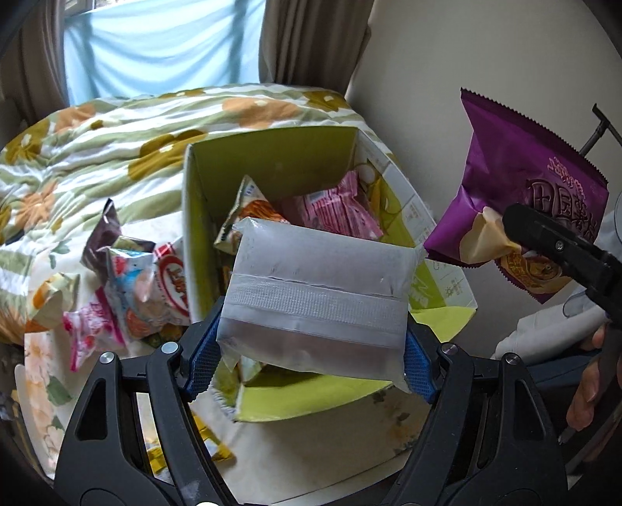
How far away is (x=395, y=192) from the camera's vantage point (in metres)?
0.30

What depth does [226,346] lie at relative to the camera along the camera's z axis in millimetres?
82

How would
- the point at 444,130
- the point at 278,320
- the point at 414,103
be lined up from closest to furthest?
the point at 278,320 < the point at 444,130 < the point at 414,103

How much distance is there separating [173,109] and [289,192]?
2.580ft

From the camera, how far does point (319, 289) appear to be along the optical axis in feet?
0.27

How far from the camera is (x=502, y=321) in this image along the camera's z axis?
58.7 centimetres

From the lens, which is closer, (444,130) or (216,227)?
(216,227)

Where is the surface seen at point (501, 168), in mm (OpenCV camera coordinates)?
(100, -37, 93)

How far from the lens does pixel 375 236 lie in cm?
30.4

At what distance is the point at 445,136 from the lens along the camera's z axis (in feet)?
2.39

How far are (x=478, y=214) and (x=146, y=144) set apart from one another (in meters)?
0.91

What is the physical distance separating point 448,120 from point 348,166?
0.62 metres

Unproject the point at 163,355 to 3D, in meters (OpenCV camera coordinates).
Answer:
(-0.051, 0.040, 0.064)

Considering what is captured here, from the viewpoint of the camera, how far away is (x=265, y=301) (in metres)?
0.08

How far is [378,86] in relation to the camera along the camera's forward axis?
1.00 m

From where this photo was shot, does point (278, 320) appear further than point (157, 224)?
No

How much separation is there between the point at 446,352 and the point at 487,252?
0.07 meters

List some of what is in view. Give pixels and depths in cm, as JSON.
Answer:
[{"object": "wall", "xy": [446, 77], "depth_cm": 63.0}, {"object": "floral quilt", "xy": [116, 140], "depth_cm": 61.4}, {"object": "open green cardboard box", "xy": [272, 164], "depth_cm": 33.6}, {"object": "silver-grey snack packet", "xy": [322, 287], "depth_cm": 8.3}, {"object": "pink packet", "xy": [338, 209], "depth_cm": 30.8}]
